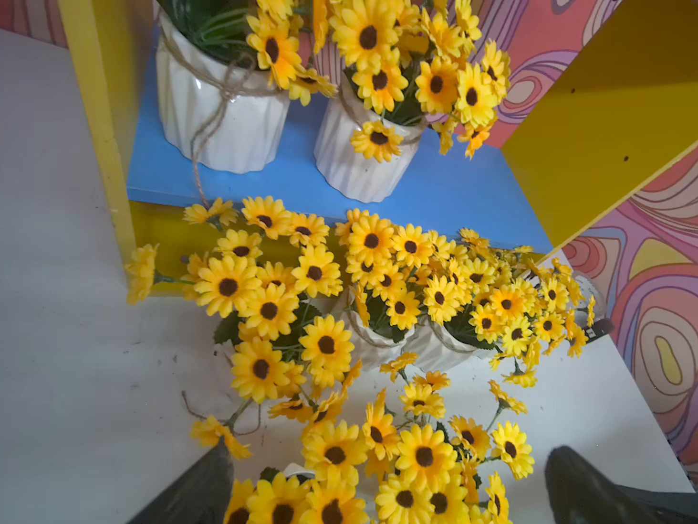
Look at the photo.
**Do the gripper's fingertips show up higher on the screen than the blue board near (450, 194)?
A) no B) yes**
A)

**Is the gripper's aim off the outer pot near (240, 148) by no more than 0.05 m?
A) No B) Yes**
A)

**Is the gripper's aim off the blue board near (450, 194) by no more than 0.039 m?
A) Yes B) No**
B)

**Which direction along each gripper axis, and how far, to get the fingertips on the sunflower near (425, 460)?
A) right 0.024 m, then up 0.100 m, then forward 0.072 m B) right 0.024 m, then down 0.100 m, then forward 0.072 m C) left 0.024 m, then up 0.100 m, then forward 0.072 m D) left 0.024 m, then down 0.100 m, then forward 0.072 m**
B)

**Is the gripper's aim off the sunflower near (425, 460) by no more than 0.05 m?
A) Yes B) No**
B)

